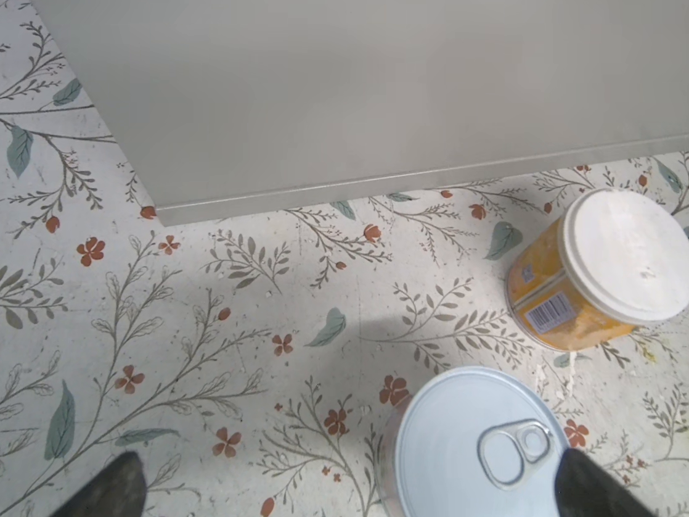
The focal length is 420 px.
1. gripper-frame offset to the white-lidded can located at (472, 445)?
5.3 centimeters right, 6.1 centimeters down, 5.5 centimeters forward
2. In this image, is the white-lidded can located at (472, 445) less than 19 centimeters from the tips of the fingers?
yes
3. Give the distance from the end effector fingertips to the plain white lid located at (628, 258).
around 17.5 centimeters
